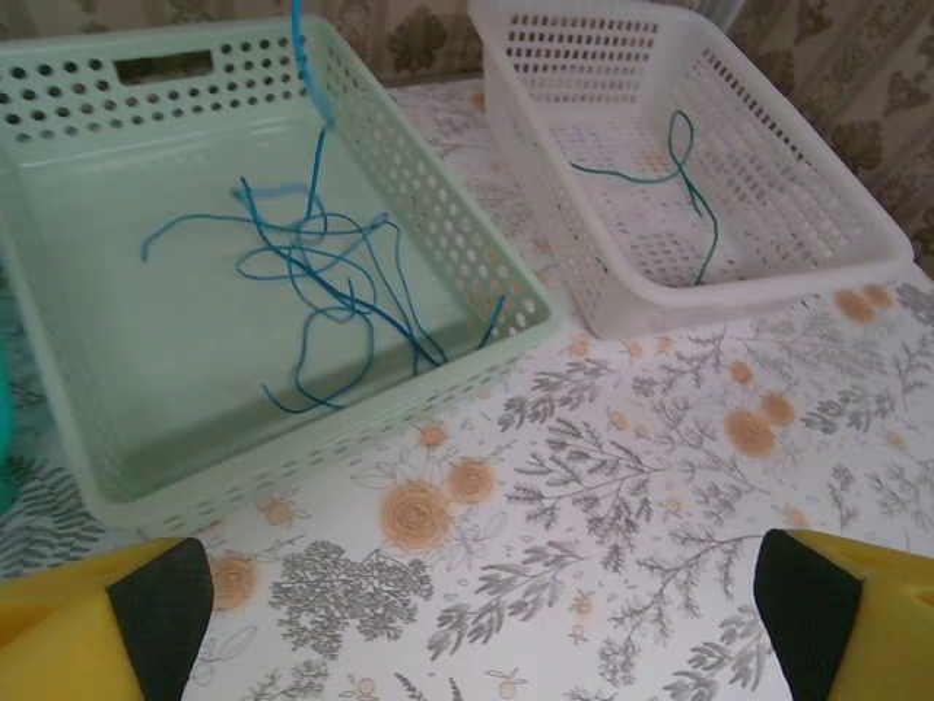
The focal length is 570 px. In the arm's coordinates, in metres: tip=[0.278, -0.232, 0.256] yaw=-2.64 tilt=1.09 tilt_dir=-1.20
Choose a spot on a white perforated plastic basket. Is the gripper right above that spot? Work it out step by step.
White perforated plastic basket: pixel (759, 285)
Spot straight below the gripper: (371, 694)
Gap right in the image ≈ 0.212 m
Gap up in the image ≈ 0.212 m
Image right, in the arm's axes = (cos(yaw), sin(yaw)) = (cos(-2.64), sin(-2.64)) = (-0.877, -0.481)
Image up, in the arm's axes = (-sin(yaw), cos(yaw)) = (0.481, -0.877)
Move = gap right × image right + gap up × image up = 0.212 × (-0.877, -0.481) + 0.212 × (0.481, -0.877) = (-0.084, -0.288) m
Goal = tip + move = (0.278, -0.232) + (-0.084, -0.288) = (0.194, -0.520) m
Distance to move = √((-0.084)² + (-0.288)²) = 0.300 m
Lined up (within 0.02 m)? 0.300 ≥ 0.02, so no
